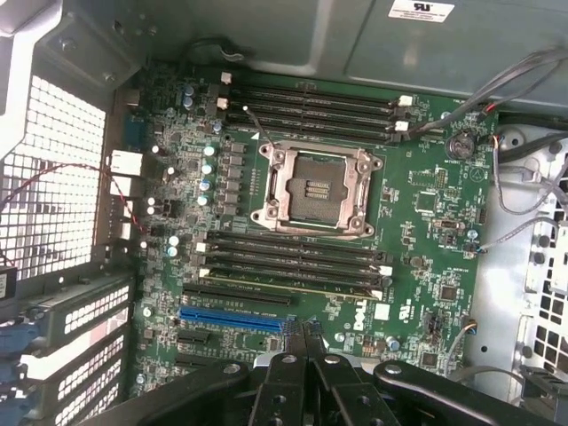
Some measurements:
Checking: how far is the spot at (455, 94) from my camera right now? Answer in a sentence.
The depth is 289mm.
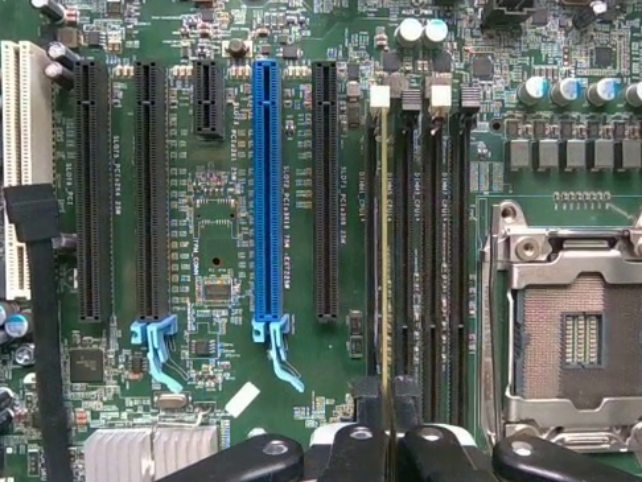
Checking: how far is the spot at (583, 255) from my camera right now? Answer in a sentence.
The depth is 185mm.
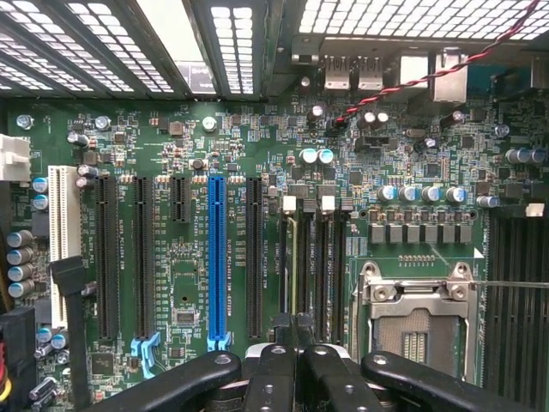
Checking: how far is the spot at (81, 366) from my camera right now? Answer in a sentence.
The depth is 186mm.
